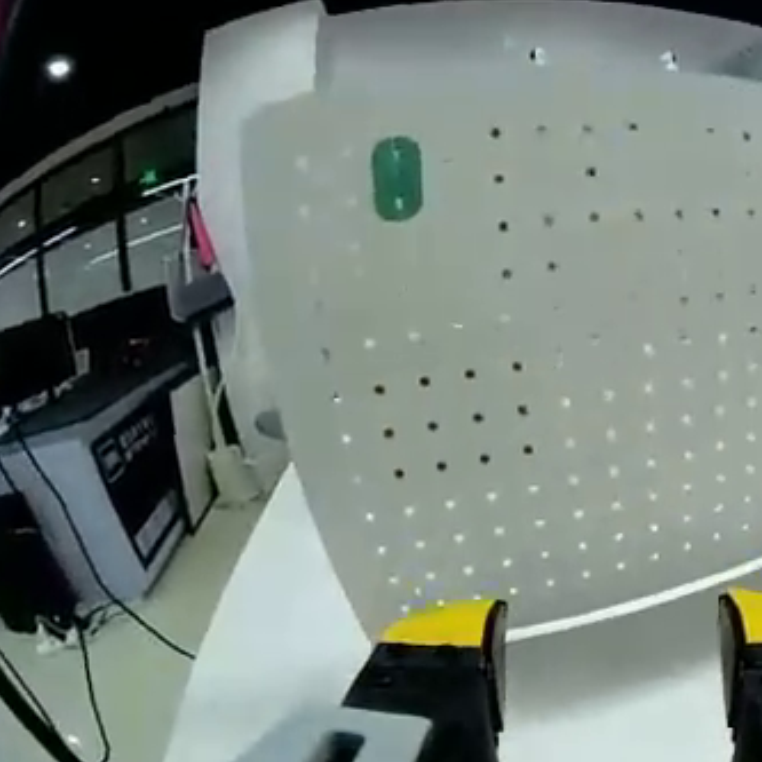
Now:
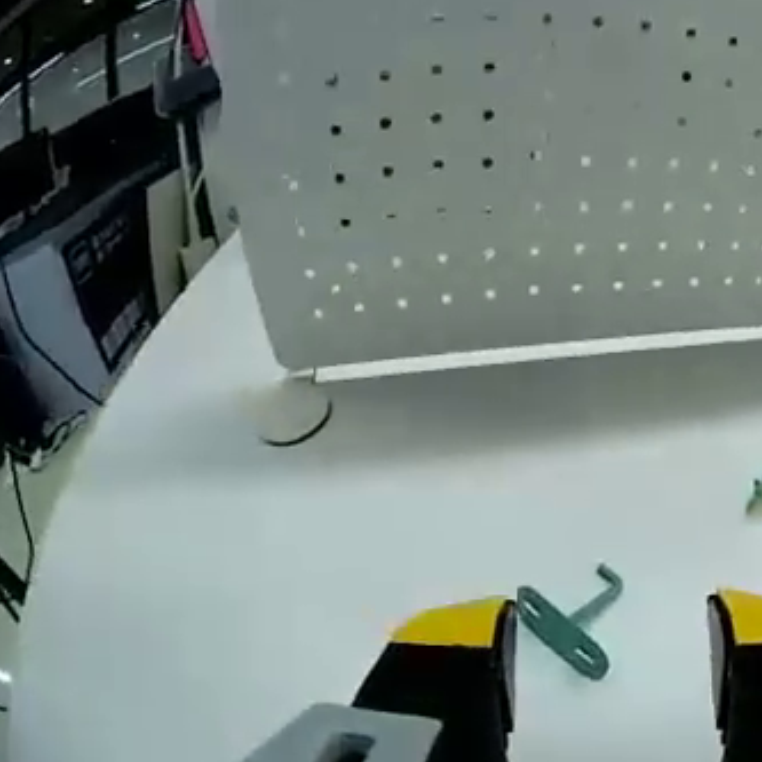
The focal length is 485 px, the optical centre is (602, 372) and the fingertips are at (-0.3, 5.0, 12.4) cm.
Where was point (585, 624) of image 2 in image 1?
out of view
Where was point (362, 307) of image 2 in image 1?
[433, 575]
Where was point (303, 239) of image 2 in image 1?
[371, 522]
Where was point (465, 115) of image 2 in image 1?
[503, 412]
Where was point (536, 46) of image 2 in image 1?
[555, 344]
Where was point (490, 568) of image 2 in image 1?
out of view
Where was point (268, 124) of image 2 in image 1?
[331, 431]
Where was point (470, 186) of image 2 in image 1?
[518, 471]
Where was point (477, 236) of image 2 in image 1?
[529, 512]
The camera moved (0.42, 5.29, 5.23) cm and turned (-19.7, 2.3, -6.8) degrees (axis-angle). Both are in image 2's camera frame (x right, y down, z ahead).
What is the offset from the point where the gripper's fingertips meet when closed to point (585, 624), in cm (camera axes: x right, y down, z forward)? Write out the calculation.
In image 1: out of view, so can't triangulate
Estimated depth ≈ 17.2 cm
Right of the camera ≈ -0.7 cm
Down from the camera ≈ 9.9 cm
Offset = (right, down, depth) - fingertips = (-0.7, 9.9, 17.2) - (-0.3, 5.0, 12.4) = (-0.4, 4.9, 4.8) cm
Between the fingers? no
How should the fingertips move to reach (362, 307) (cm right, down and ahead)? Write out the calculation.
In image 1: (433, 575)
Lens distortion: too large to triangulate
Estimated depth ≈ 25.4 cm
Right of the camera ≈ -13.9 cm
Down from the camera ≈ -3.8 cm
Offset = (right, down, depth) - fingertips = (-13.9, -3.8, 25.4) - (-0.3, 5.0, 12.4) = (-13.6, -8.8, 13.0) cm
Between the fingers? no
